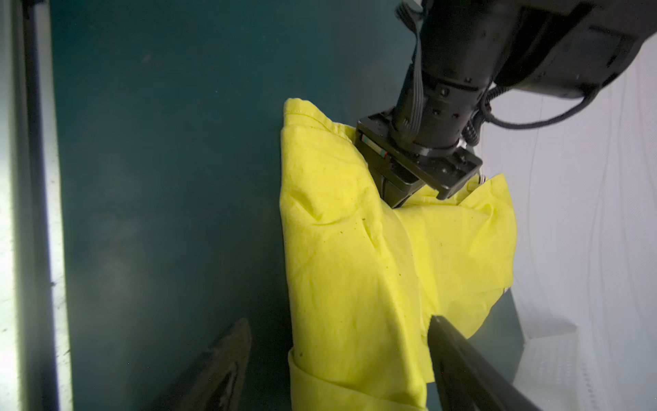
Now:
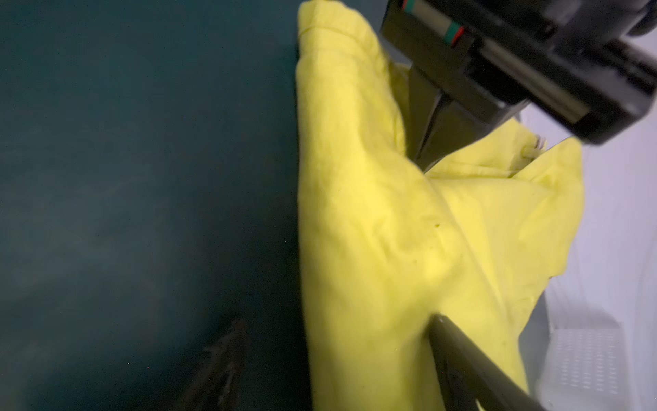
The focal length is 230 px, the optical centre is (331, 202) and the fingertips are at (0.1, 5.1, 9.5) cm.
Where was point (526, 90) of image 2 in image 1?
[416, 177]
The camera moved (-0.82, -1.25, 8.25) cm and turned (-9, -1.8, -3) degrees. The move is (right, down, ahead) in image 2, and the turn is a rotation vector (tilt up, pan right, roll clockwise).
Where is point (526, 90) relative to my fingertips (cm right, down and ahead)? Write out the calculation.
Same point in image 1: (416, 177)
Lens distortion: small
Without the rotation = (416, 177) rotated by (9, 1.8, 3) degrees = (429, 144)
Parallax in x = 429 - 526 = -97 px
Pixels from centre = 429 - 331 = 98 px
Depth = (focal length * move right - pixels from centre * move ahead) / parallax = (230 * (-0.82) - 98 * 8.25) / (-97) = (-188.6 - 808.5) / (-97) = -997.1 / (-97) = 10.3 cm
Right of the camera ≈ 8.7 cm
Down from the camera ≈ -4.7 cm
From the fingertips = (right, down, depth) - fingertips = (8.7, -4.7, 10.3) - (0.1, 5.1, 9.5) = (8.6, -9.8, 0.8) cm
Between the fingers? no
